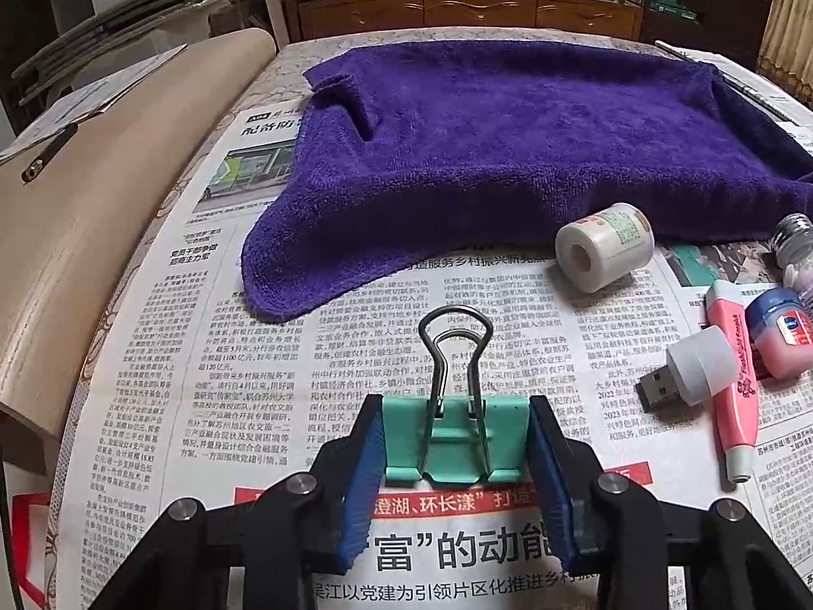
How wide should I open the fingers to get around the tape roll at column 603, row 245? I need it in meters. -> I'd say 0.027 meters.
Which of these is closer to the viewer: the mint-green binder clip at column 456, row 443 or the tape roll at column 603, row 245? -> Should be the mint-green binder clip.
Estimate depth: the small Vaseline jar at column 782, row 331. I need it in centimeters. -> Its depth is about 12.7 centimeters.
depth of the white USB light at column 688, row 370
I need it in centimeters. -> Somewhere near 11.7 centimeters.
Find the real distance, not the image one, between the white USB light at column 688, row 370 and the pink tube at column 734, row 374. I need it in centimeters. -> I'd say 2.0 centimeters.
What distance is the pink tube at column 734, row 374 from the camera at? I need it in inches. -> Approximately 4.6 inches.
